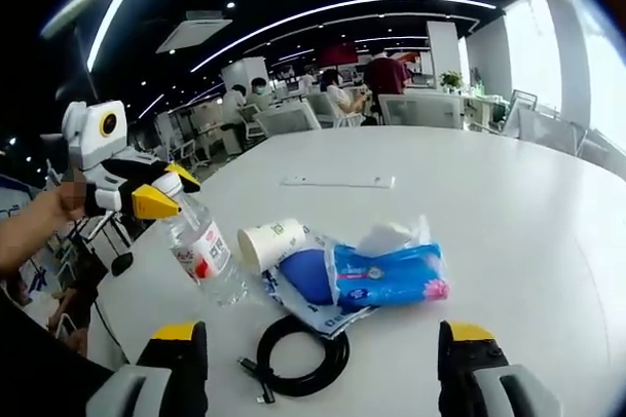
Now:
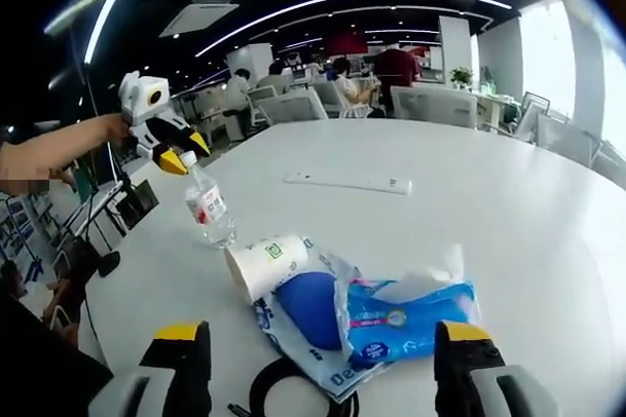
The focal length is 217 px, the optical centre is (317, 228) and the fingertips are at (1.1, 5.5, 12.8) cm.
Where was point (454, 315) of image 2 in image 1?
[426, 273]
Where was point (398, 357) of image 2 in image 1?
[378, 301]
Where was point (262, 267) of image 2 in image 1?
[269, 241]
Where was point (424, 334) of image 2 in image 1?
[399, 284]
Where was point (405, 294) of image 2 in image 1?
[378, 249]
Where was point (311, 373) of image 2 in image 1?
[309, 321]
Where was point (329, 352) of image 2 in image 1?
[323, 306]
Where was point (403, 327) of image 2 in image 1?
[381, 278]
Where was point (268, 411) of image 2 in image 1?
[273, 362]
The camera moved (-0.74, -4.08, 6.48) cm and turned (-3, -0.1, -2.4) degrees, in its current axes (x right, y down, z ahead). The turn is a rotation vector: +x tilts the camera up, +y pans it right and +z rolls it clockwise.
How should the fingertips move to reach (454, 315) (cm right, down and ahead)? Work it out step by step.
Match in image 1: (426, 273)
Lens distortion: too large to triangulate
Depth by eye ≈ 16.2 cm
Right of the camera ≈ 12.9 cm
Down from the camera ≈ 8.2 cm
From the fingertips = (right, down, depth) - fingertips = (12.9, 8.2, 16.2) - (1.1, 5.5, 12.8) = (11.8, 2.7, 3.4) cm
Between the fingers? no
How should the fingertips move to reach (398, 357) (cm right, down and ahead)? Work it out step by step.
Match in image 1: (378, 301)
Lens distortion: too large to triangulate
Depth by eye ≈ 14.8 cm
Right of the camera ≈ 6.7 cm
Down from the camera ≈ 10.8 cm
From the fingertips = (right, down, depth) - fingertips = (6.7, 10.8, 14.8) - (1.1, 5.5, 12.8) = (5.6, 5.3, 2.0) cm
Between the fingers? no
